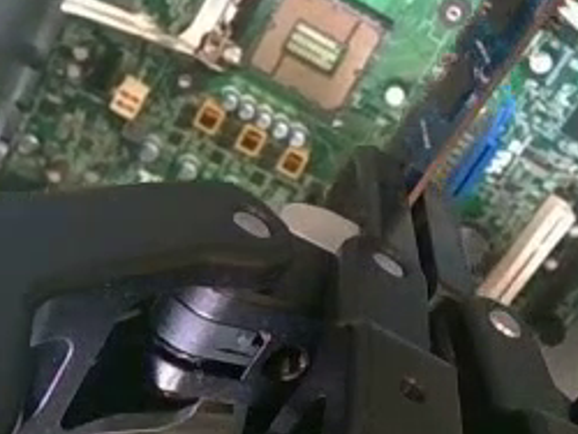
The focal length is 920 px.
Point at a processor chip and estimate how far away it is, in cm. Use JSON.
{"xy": [320, 42], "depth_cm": 34.6}
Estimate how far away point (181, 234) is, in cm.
10.2
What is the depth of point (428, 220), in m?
0.144
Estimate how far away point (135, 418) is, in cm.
10.3
